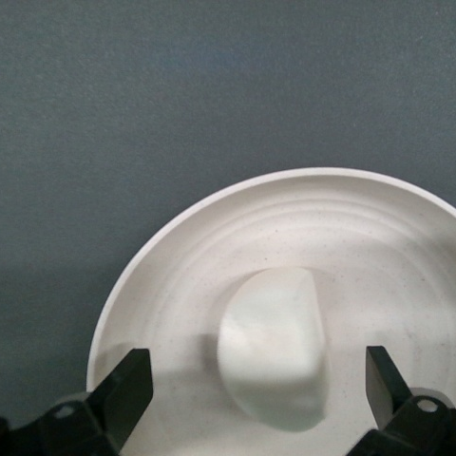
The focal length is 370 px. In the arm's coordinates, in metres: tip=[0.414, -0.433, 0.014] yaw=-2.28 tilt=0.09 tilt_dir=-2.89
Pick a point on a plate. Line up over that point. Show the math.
Plate: pixel (411, 280)
Spot straight below the gripper: (260, 371)
Error right in the image ≈ 0.075 m
Error up in the image ≈ 0.034 m
Image right, in the arm's axes = (cos(yaw), sin(yaw)) = (cos(-2.28), sin(-2.28)) = (-0.651, -0.759)
Image up, in the arm's axes = (-sin(yaw), cos(yaw)) = (0.759, -0.651)
Move = error right * image right + error up * image up = 0.075 * (-0.651, -0.759) + 0.034 * (0.759, -0.651) = (-0.023, -0.079) m
New position = tip + move = (0.414, -0.433) + (-0.023, -0.079) = (0.391, -0.512) m
Distance to move = sqrt((-0.023)^2 + (-0.079)^2) = 0.082 m
Already lined up (within 0.02 m)? 0.082 >= 0.02, so no
